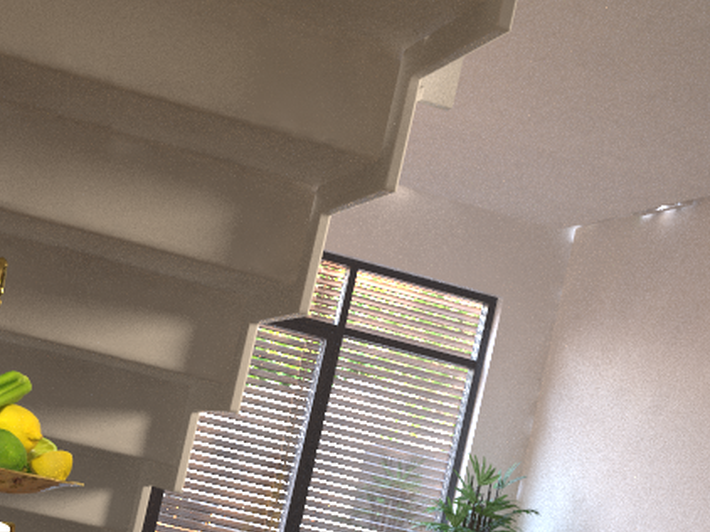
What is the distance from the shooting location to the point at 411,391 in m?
11.1

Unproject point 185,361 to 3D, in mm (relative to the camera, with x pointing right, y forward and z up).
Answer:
(-312, 2747, -175)

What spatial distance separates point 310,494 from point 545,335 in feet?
6.96

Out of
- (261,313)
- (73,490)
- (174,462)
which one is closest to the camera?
(261,313)

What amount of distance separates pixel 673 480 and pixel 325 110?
7454 mm

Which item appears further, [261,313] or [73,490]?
[73,490]

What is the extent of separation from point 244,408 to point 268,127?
8.56m

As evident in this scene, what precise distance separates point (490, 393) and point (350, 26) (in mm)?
9030

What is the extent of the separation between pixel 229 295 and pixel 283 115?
0.63 metres

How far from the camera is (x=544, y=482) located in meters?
10.8

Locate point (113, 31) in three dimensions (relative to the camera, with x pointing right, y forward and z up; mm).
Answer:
(-346, 2152, 335)

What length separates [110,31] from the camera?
215 centimetres

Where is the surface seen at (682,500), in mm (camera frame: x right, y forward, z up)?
(1945, 9127, -1412)

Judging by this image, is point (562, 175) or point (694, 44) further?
point (562, 175)

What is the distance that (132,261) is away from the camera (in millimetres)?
2656

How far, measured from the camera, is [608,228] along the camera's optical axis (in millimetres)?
10979

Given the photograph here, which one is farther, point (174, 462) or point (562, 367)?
point (562, 367)

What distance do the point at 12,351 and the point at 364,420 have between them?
813 centimetres

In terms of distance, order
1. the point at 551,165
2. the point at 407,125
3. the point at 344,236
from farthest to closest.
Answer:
the point at 344,236 > the point at 551,165 > the point at 407,125

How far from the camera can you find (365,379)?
11.0 metres

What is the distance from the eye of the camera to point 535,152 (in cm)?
907

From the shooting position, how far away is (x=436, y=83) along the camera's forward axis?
90.3 inches

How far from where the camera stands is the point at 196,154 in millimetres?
2477
